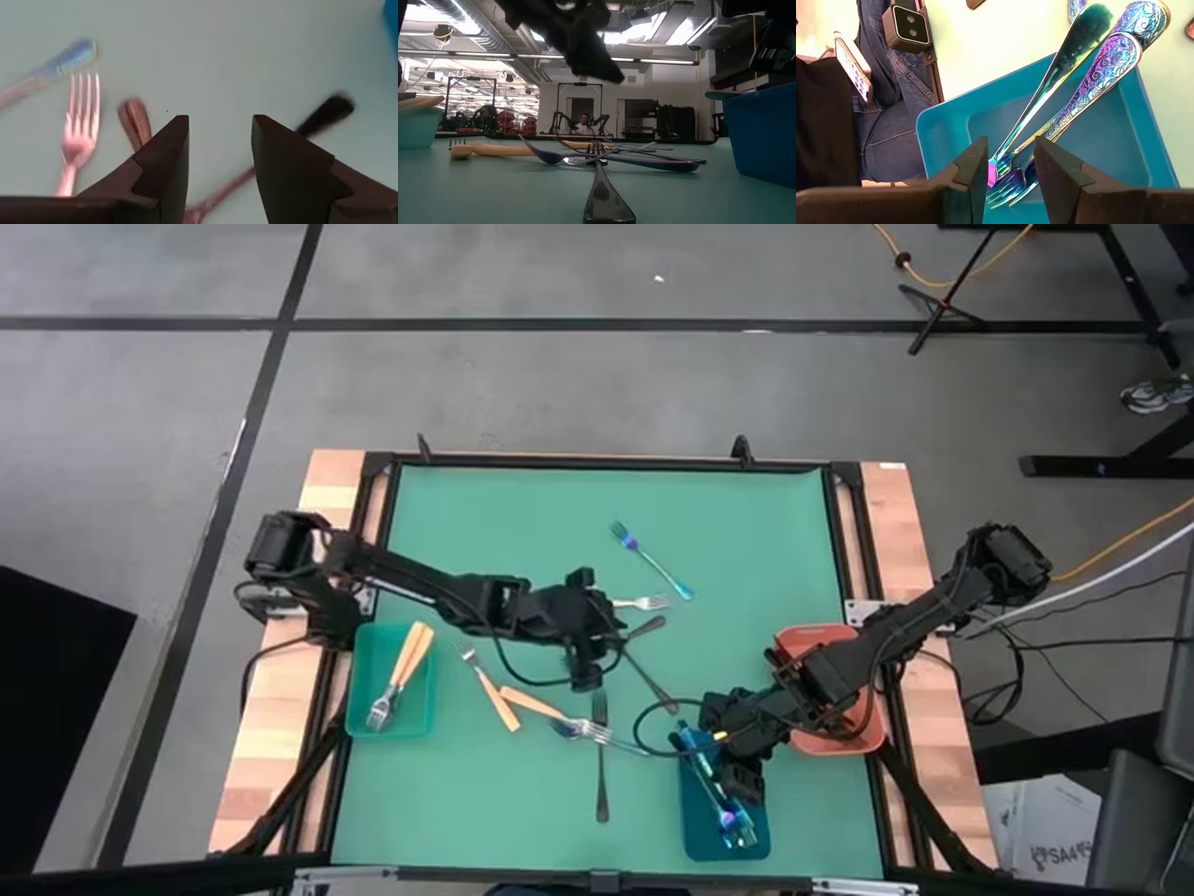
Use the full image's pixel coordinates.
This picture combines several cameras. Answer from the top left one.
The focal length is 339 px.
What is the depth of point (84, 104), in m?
0.260
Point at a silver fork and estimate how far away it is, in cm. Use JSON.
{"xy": [79, 125], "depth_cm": 25.0}
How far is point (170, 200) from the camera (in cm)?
6.8
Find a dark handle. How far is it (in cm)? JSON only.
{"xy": [325, 110], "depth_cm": 24.8}
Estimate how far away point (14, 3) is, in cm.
32.7
